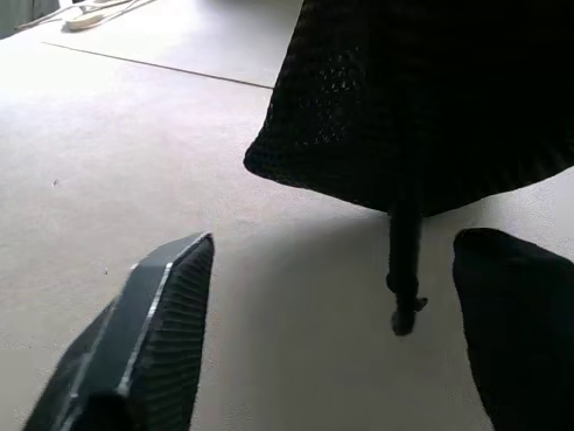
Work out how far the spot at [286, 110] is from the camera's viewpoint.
From where the picture was taken, the spot at [286, 110] is about 138 mm away.
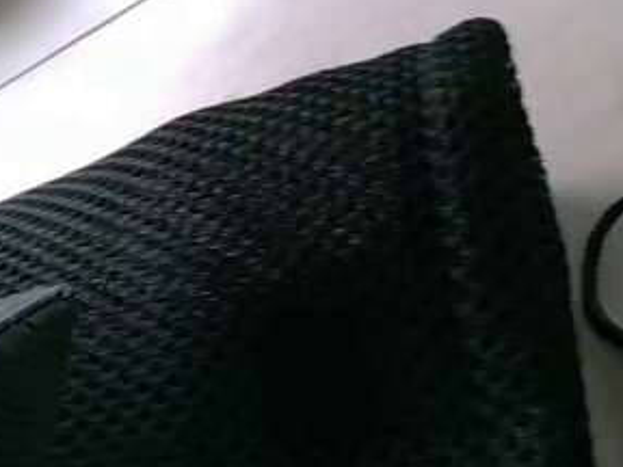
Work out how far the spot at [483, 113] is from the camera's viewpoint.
From where the picture was taken, the spot at [483, 113] is about 133 mm away.
